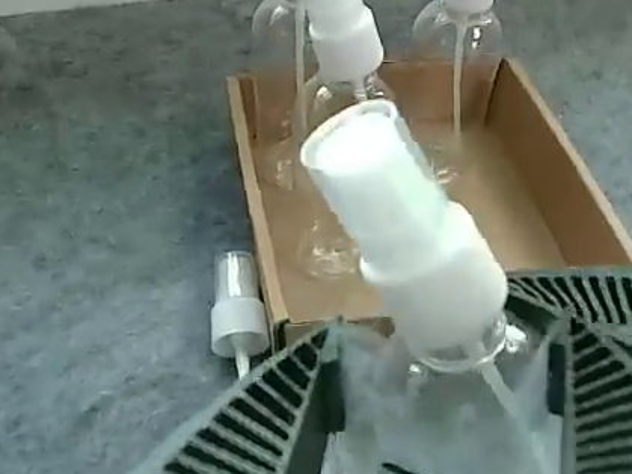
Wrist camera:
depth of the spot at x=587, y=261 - 29.6cm
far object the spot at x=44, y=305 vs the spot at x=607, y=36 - the spot at x=607, y=36
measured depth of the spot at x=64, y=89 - 38.6cm
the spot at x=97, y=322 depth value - 28.9cm
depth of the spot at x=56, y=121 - 36.8cm
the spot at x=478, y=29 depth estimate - 28.5cm
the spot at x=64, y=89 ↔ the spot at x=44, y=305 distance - 14.4cm
